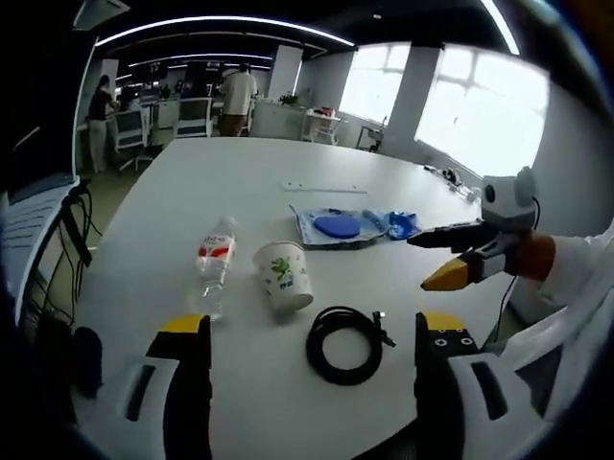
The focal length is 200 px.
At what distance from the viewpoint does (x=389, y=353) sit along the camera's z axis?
0.230 meters

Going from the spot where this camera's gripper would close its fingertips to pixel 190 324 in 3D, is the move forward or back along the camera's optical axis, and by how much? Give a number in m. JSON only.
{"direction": "back", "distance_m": 0.045}

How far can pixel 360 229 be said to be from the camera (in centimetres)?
44.4

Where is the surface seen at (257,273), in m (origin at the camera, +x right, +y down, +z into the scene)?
(-0.086, 0.071, 0.300)

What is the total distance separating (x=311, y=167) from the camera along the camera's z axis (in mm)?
738

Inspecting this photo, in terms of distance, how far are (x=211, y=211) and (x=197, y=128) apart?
228.9cm

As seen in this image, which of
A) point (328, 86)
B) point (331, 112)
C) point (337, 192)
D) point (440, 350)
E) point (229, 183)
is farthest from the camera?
point (328, 86)

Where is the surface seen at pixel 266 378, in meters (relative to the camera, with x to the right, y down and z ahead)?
(-0.053, 0.169, 0.178)

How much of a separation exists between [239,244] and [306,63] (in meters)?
7.245

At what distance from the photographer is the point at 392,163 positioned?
3.940 ft

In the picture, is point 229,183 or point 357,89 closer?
point 229,183

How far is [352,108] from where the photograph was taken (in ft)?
12.376

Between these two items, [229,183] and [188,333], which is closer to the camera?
[188,333]

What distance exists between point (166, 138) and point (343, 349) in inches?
180.26

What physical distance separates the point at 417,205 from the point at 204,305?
2.460 ft

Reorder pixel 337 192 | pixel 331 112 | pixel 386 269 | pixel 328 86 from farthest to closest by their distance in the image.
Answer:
pixel 328 86, pixel 331 112, pixel 337 192, pixel 386 269

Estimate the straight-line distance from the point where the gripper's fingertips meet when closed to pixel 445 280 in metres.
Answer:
0.133

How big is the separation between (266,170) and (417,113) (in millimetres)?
2849

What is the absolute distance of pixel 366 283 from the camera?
33.4 cm

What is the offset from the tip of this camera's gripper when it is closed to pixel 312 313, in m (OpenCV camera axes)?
(0.002, 0.070, 0.141)

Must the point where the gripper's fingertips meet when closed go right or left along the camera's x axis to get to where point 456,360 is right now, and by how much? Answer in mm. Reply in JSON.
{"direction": "right", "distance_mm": 61}

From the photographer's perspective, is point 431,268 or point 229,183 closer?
point 431,268

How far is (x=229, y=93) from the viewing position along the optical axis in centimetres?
204.2

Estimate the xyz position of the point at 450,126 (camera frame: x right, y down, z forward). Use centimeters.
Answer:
(183.4, -136.3, 198.0)

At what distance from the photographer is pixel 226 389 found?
15.3 centimetres

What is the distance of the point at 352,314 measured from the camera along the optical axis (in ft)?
0.863

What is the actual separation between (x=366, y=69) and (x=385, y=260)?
4.513 metres
